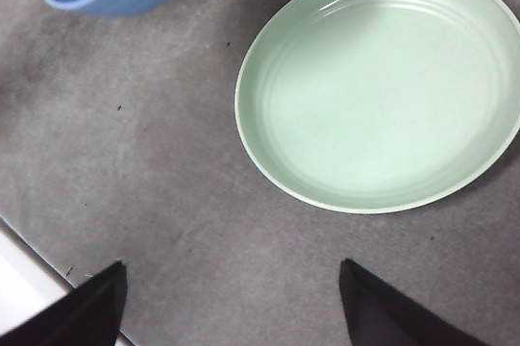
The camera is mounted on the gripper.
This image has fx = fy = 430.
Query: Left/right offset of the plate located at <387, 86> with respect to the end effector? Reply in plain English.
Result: Measured left/right from the fingertips, the plate located at <387, 86> sits 11.7 cm right.
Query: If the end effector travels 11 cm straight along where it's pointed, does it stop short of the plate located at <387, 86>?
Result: yes
